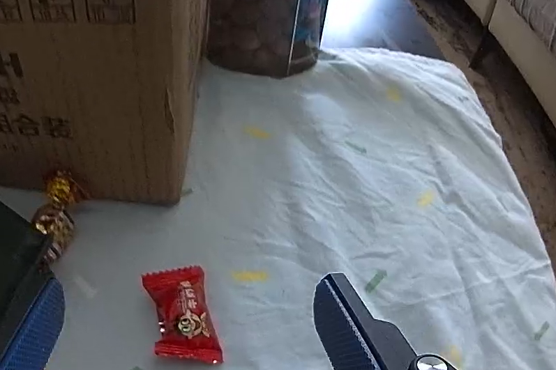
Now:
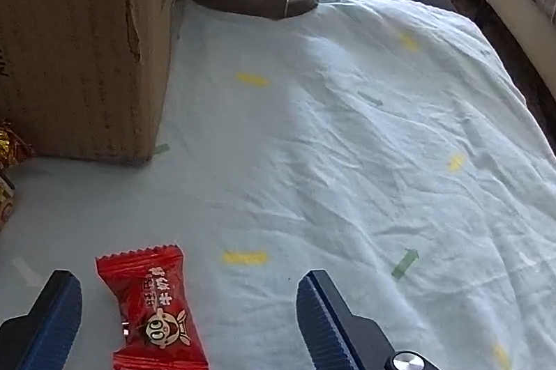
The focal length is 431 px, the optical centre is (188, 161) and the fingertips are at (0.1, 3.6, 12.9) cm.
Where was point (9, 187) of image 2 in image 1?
[70, 222]
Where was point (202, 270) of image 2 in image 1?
[217, 285]
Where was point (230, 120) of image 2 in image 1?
[239, 168]
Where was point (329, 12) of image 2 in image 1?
[325, 70]
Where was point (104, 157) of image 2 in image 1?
[143, 199]
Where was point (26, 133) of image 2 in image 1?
[83, 181]
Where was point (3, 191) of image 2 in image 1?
[66, 225]
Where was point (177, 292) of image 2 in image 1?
[200, 299]
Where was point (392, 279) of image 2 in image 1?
[365, 292]
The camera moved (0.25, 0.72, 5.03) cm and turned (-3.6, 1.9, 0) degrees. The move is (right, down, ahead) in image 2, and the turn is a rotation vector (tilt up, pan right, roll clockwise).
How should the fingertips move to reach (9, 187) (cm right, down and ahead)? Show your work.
In image 1: (70, 222)
Lens distortion: too large to triangulate
Depth ~ 14.7 cm
Right of the camera ~ -6.5 cm
Down from the camera ~ 1.0 cm
From the fingertips = (right, down, depth) - fingertips = (-6.5, 1.0, 14.7) - (0.1, 3.6, 12.9) = (-6.6, -2.6, 1.8) cm
Between the fingers? no
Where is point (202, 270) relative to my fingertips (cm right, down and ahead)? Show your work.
In image 1: (217, 285)
Lens distortion: too large to triangulate
Depth ~ 14.1 cm
Right of the camera = (x - centre x) * depth / focal length = (202 - 188) * 14.1 / 431 = 0.5 cm
Down from the camera = (y - centre y) * depth / focal length = (270 - 161) * 14.1 / 431 = 3.6 cm
From the fingertips = (right, down, depth) - fingertips = (0.5, 3.6, 14.1) - (0.1, 3.6, 12.9) = (0.4, 0.0, 1.2) cm
Between the fingers? maybe
